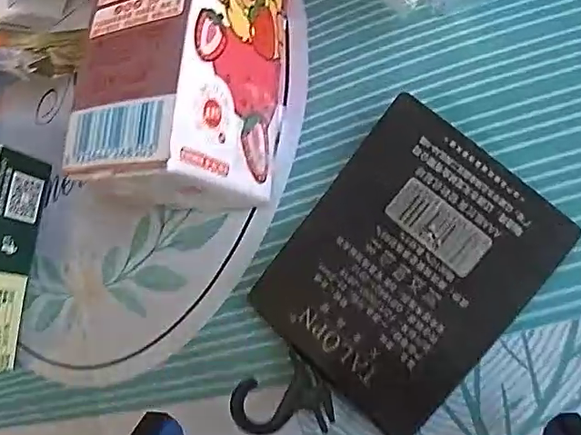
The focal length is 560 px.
[request] For the black card at (415, 265) to come early in a sideways sweep across the picture, which side should the sweep start on, right or left?
[reply] Right.
[request] Compared with the spot now at the image centre, does the black card at (415, 265) slip out of the picture earlier or later when the camera turns left?
[reply] Earlier.
[request] To remove the part of the milk carton at (188, 56) from the shot by discarding one half, left or right, which half goes?
[reply] Left.
